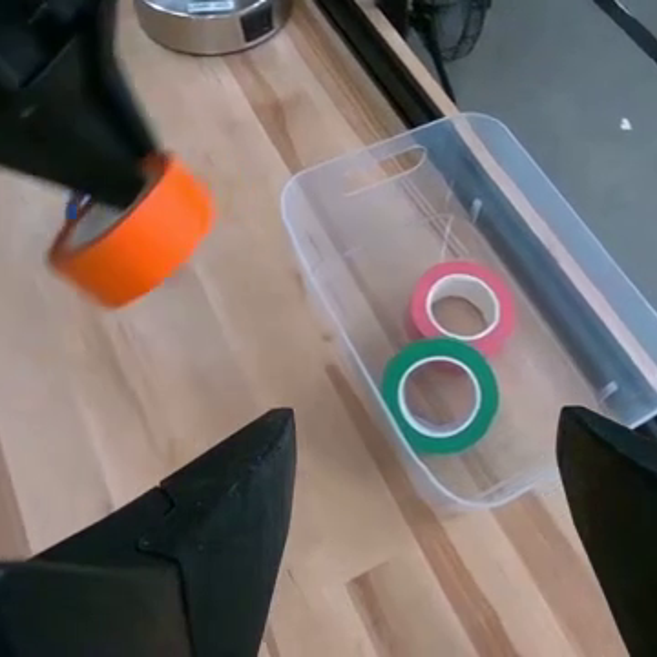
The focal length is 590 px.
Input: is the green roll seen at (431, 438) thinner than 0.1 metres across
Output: yes
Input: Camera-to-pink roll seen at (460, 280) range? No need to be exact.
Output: 0.35 metres
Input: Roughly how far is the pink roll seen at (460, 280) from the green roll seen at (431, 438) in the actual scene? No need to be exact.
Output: 0.10 metres
